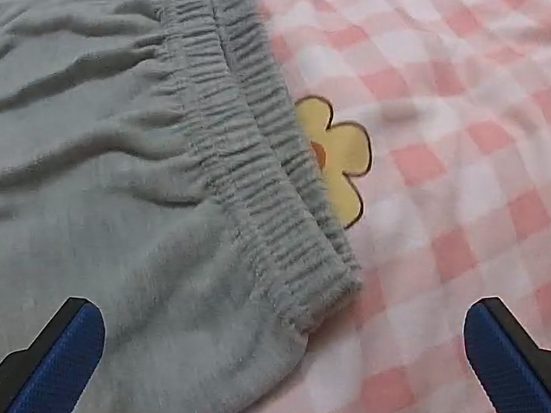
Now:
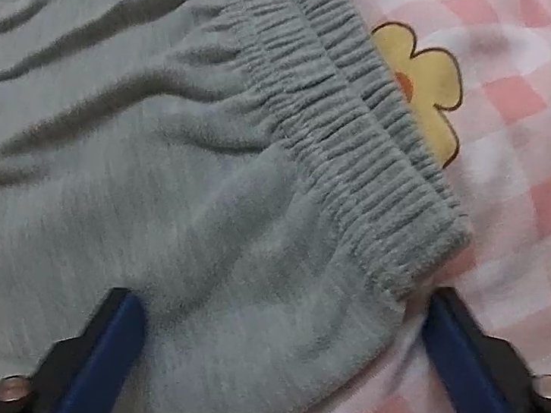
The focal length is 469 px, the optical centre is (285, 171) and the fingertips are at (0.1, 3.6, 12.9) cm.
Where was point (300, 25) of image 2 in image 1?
[235, 95]
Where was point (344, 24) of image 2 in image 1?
[272, 96]
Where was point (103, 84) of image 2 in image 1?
[65, 140]
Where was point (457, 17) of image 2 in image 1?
[371, 93]
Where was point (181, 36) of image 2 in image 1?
[132, 96]
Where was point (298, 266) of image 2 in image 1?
[222, 302]
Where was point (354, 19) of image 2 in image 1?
[281, 92]
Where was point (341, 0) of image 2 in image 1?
[272, 73]
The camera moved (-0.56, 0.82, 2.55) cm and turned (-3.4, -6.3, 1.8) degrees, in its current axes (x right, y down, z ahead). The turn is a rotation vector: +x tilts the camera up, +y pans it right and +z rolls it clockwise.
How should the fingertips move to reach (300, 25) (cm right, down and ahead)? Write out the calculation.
Same point in image 1: (235, 95)
Lens distortion: too large to triangulate
Depth ≈ 14.2 cm
Right of the camera ≈ 0.5 cm
Down from the camera ≈ -4.6 cm
From the fingertips = (right, down, depth) - fingertips = (0.5, -4.6, 14.2) - (0.1, 3.6, 12.9) = (0.4, -8.2, 1.3) cm
Would the fingertips close on that exact spot? no
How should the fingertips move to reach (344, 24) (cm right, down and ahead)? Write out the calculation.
Same point in image 1: (272, 96)
Lens distortion: too large to triangulate
Depth ≈ 13.8 cm
Right of the camera ≈ 1.8 cm
Down from the camera ≈ -4.5 cm
From the fingertips = (right, down, depth) - fingertips = (1.8, -4.5, 13.8) - (0.1, 3.6, 12.9) = (1.7, -8.1, 0.9) cm
Would the fingertips close on that exact spot? no
